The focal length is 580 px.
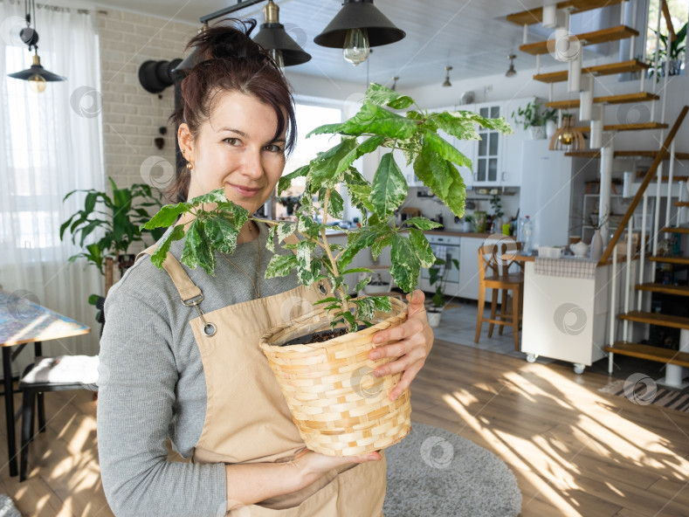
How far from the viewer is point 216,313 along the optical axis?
3.03 feet

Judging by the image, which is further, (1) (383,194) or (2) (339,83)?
(2) (339,83)

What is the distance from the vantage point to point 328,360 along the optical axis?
29.5 inches

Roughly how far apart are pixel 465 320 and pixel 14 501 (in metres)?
4.67

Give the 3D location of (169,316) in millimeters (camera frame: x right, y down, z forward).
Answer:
(-264, 88, 873)

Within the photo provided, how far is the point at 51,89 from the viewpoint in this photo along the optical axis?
4.34m

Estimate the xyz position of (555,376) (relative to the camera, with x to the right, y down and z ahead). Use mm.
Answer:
(1625, 910, 4423)

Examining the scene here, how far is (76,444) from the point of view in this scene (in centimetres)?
329

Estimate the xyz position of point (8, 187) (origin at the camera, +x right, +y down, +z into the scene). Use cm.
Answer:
(-246, -52, 423)

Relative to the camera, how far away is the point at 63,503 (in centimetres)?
265

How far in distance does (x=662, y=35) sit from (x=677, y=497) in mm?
5464

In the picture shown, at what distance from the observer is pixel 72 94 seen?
4.42 m

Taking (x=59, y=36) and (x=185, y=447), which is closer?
(x=185, y=447)

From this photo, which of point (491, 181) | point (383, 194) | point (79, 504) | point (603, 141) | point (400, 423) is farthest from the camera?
point (491, 181)

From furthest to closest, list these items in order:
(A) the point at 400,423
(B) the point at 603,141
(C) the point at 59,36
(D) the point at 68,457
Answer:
(B) the point at 603,141 > (C) the point at 59,36 > (D) the point at 68,457 > (A) the point at 400,423

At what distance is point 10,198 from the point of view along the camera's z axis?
4248 millimetres

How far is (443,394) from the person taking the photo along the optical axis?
403 centimetres

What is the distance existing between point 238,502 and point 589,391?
3759mm

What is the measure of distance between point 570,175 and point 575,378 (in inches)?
109

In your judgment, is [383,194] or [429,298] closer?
[383,194]

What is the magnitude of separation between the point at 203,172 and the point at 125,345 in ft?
0.98

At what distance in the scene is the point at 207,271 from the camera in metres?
0.79

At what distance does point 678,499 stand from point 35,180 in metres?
4.56
